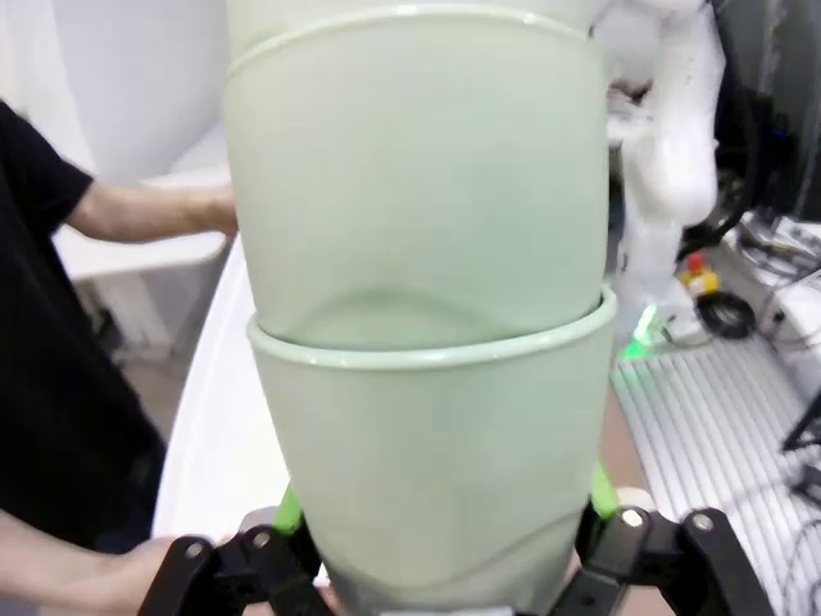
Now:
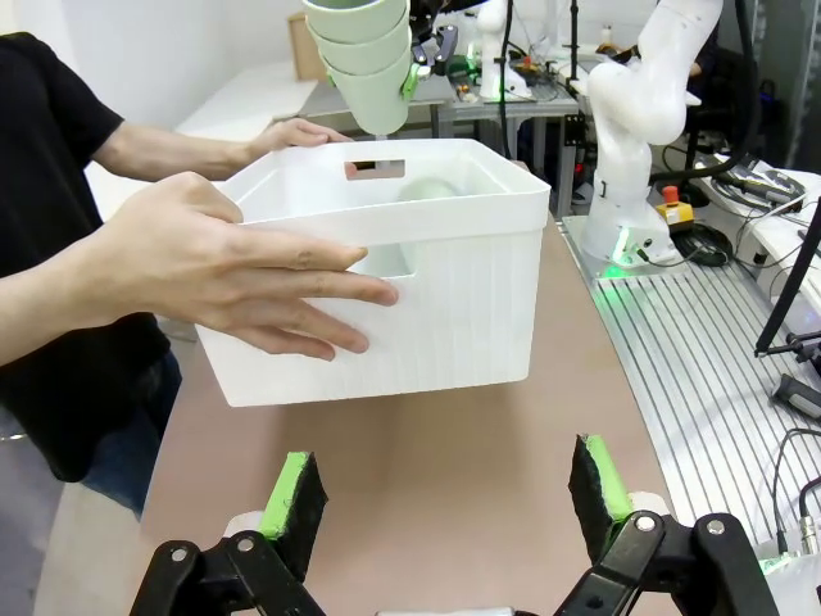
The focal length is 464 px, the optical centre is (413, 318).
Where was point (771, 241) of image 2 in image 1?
[798, 316]
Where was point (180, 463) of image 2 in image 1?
hidden
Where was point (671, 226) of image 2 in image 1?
[695, 298]
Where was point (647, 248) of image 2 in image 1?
[670, 325]
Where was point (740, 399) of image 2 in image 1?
[758, 491]
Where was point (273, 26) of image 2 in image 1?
hidden
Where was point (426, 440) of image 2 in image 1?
hidden
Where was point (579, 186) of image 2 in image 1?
hidden
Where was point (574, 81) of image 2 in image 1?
hidden
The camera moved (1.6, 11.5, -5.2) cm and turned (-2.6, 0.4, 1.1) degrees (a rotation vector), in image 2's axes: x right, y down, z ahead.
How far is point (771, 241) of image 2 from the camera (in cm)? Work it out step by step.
Same point in image 1: (798, 316)
Lens distortion: too large to triangulate
Estimated depth ~ 81.3 cm
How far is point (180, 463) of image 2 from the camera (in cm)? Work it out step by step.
Same point in image 1: hidden, so can't triangulate
Estimated depth ~ 51.0 cm
